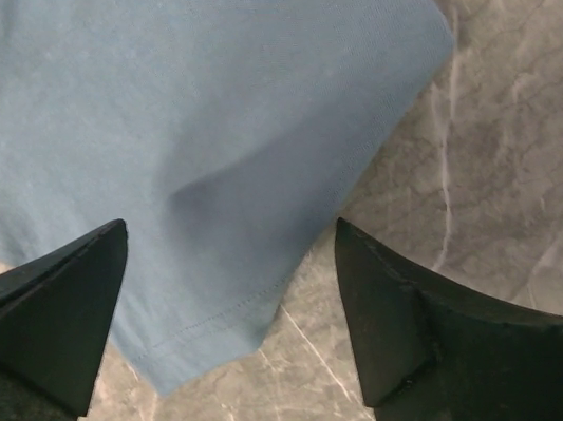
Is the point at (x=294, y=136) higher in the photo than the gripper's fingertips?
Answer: yes
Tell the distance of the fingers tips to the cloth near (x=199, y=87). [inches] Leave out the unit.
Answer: 2.2
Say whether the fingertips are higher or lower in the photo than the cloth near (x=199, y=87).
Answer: lower
